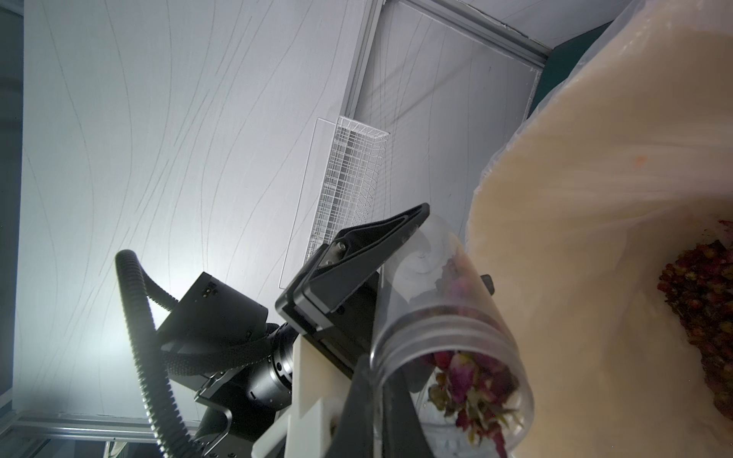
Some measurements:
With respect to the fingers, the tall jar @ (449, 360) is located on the right.
